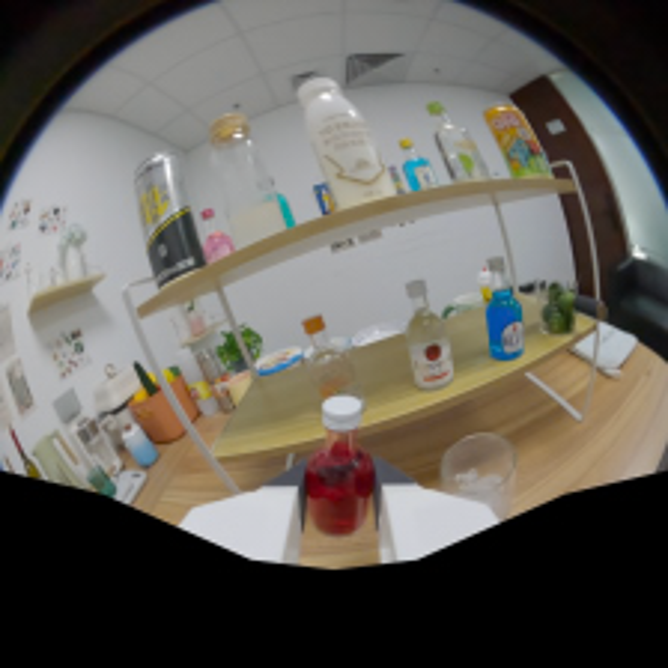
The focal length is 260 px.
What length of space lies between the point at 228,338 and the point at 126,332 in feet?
1.966

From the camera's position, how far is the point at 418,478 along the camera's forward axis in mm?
303

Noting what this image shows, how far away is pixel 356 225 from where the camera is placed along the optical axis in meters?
0.189

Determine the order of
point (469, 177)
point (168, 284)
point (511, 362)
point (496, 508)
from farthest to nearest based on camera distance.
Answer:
point (511, 362) → point (168, 284) → point (469, 177) → point (496, 508)

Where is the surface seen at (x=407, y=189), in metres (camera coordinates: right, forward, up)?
(0.575, 1.767, 1.158)

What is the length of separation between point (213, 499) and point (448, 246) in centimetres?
215.1

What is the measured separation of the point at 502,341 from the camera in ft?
0.692

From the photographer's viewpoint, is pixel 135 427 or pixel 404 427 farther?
pixel 135 427

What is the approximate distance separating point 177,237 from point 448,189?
22.3 centimetres

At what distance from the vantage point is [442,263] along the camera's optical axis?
6.276ft

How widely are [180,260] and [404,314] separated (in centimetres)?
197.5

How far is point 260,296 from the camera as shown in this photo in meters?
2.006

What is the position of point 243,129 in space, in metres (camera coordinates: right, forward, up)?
(-0.083, 0.169, 0.189)

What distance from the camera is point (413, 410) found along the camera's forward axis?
0.691ft

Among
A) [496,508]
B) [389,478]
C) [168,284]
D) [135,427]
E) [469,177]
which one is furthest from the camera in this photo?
[135,427]

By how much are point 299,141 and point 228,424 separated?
216.4cm

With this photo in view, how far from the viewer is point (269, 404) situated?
313 millimetres

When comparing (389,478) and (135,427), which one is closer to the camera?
(389,478)

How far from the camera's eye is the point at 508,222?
1782mm

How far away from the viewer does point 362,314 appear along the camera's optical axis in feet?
6.686

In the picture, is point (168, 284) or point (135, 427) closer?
point (168, 284)

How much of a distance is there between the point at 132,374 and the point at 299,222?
1.600m

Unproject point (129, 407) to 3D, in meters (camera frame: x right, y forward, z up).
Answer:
(-0.607, 0.571, -0.212)
